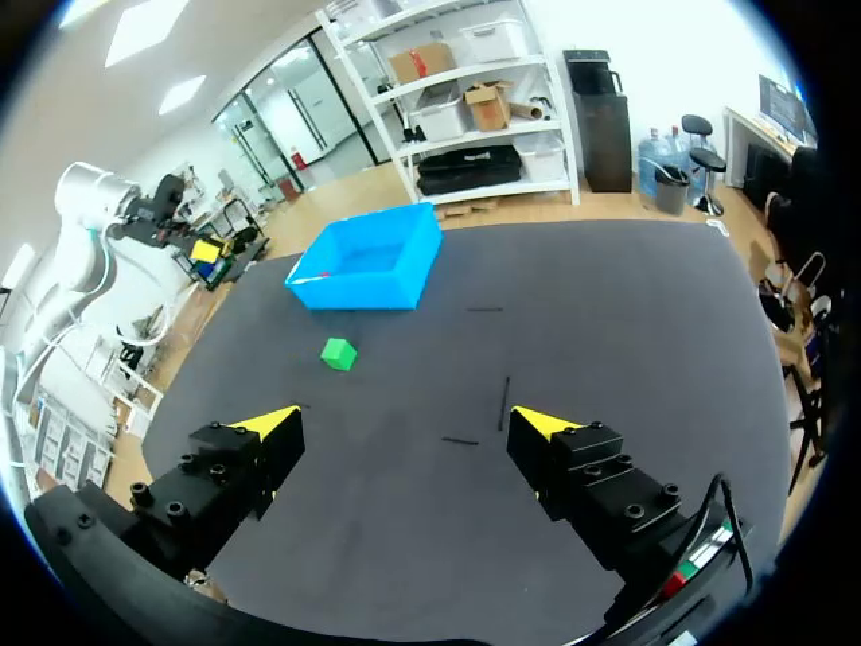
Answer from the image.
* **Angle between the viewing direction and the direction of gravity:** 43 degrees
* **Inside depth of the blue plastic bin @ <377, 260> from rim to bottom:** 0.071 metres
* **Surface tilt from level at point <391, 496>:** 0 degrees
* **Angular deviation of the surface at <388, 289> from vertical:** 4 degrees
